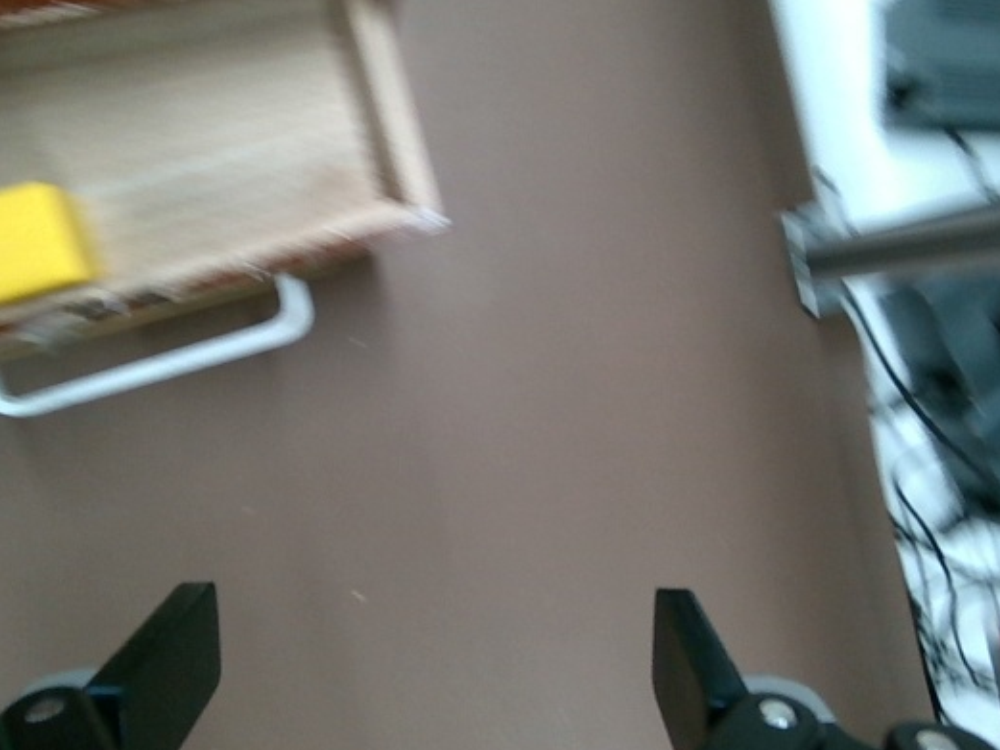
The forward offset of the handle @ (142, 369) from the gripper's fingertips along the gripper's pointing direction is 24.1 cm.
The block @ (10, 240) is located 30.4 cm from the end effector's fingertips.
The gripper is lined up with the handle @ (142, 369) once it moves 17.6 cm left and 1.5 cm up.
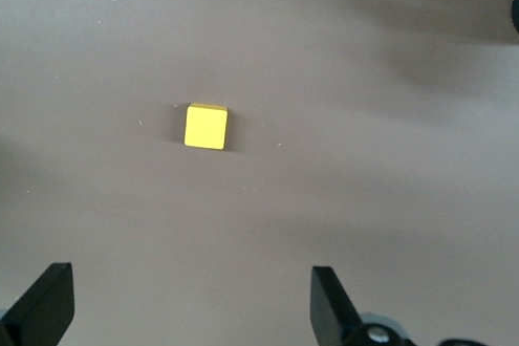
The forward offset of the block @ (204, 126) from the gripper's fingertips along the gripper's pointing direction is 35.1 cm.
